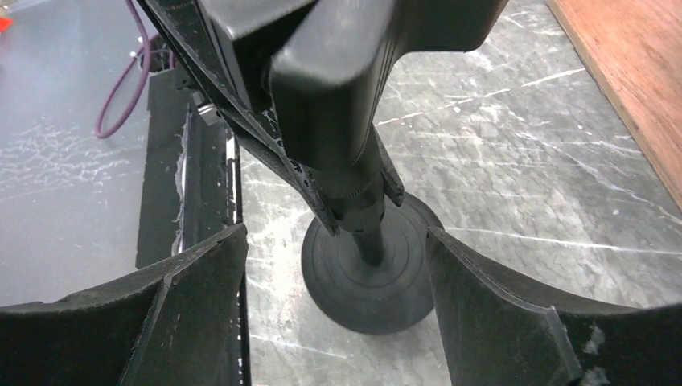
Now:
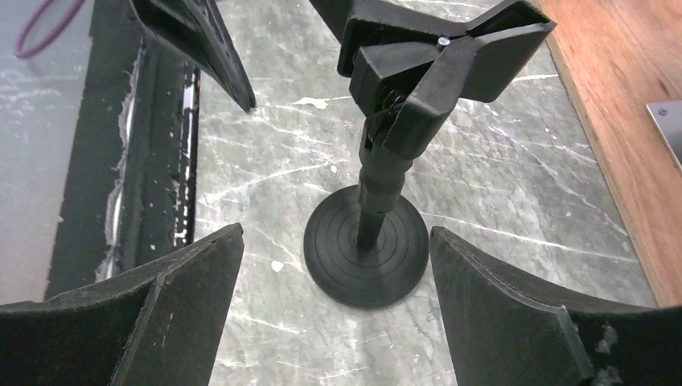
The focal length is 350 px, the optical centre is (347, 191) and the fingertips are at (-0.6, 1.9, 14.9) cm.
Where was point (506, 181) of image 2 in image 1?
[541, 186]
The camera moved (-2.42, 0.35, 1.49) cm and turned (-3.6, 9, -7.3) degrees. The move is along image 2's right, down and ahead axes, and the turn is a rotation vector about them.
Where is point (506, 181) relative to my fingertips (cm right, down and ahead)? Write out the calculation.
Match in image 1: (541, 186)
Lens distortion: small
Without the rotation = (541, 186) rotated by (3.6, -9, 7.3) degrees = (475, 185)
Shift in x = 475 - 506 = -31 px
Pixels from centre = 475 - 347 = 128 px
Depth = (focal length * move right - pixels from centre * move ahead) / shift = (350 * (-2.42) - 128 * 1.49) / (-31) = (-847 - 190.72) / (-31) = -1037.72 / (-31) = 33.5 cm
Right of the camera = (x - centre x) * depth / focal length = (506 - 347) * 33.5 / 350 = 15.2 cm
Down from the camera = (y - centre y) * depth / focal length = (181 - 191) * 33.5 / 350 = -1.0 cm
From the fingertips = (right, down, depth) - fingertips = (15.2, -1.0, 33.5) - (-0.6, 1.9, 14.9) = (15.8, -2.9, 18.6) cm
Would closing now pinch that exact spot? no
